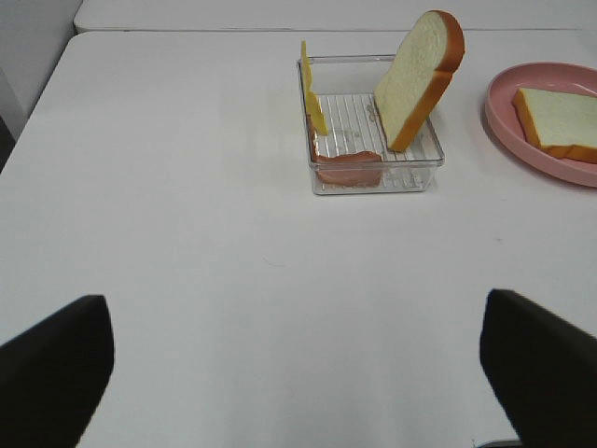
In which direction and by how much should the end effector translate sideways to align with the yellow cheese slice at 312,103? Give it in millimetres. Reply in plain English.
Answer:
Lining my fingers up with the yellow cheese slice at 312,103 takes a sideways move of 23 millimetres to the right.
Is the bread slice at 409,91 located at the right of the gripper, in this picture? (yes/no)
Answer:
Yes
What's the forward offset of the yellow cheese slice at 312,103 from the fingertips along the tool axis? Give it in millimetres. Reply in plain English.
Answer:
Ignoring sideways offset, the yellow cheese slice at 312,103 is ahead of the fingertips along the approach axis by 427 millimetres.
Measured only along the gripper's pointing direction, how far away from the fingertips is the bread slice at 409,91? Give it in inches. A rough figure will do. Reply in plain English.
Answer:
Only counting the approach direction, the bread slice at 409,91 is forward of the fingertip plane by 16 inches.
